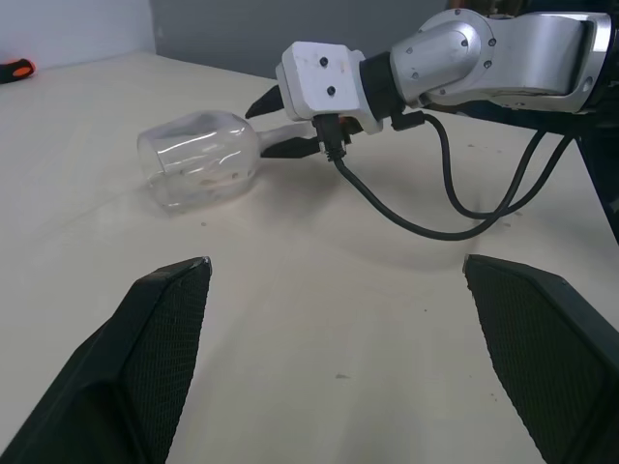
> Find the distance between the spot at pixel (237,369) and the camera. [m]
Around 0.200m
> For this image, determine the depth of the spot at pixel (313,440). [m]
Around 0.173m
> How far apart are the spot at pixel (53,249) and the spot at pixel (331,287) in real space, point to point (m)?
Around 0.198m
